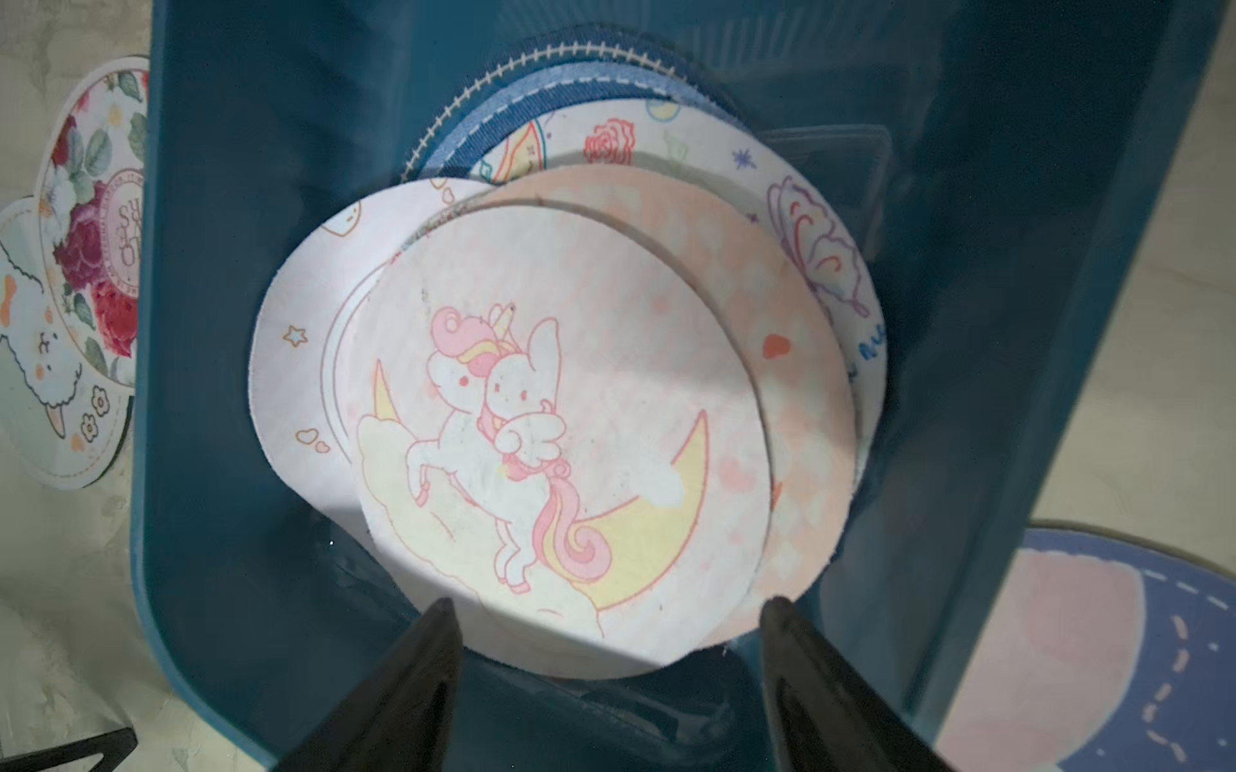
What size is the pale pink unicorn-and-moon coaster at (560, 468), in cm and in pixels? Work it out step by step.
Actual span ≈ 17.9 cm
Opposite edges: (514, 205), (598, 677)
Span in pixels = sqrt((598 - 514)^2 + (677 - 205)^2) = 479 px
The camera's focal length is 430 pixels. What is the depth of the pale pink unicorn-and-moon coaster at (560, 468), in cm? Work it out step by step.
Distance = focal length * actual span / span in pixels = 430 * 17.9 / 479 = 16.1 cm
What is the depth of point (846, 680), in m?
0.07
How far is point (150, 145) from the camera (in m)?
0.14
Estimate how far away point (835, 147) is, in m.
0.15
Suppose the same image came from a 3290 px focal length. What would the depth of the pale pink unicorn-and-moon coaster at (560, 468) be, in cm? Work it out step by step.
Distance = focal length * actual span / span in pixels = 3290 * 17.9 / 479 = 122.9 cm
